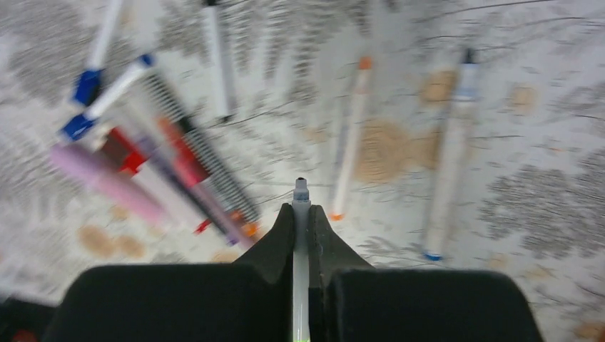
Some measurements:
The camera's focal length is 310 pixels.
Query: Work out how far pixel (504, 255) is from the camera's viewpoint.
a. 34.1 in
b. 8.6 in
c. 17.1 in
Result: b. 8.6 in
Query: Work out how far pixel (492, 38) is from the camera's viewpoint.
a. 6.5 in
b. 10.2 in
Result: a. 6.5 in
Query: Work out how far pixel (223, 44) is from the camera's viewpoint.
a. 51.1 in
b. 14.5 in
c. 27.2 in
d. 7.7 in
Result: d. 7.7 in
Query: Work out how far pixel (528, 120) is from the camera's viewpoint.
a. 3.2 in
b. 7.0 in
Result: b. 7.0 in
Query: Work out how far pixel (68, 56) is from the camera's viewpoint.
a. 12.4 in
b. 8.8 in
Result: b. 8.8 in
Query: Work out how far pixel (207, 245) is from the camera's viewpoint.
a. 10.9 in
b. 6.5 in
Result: a. 10.9 in
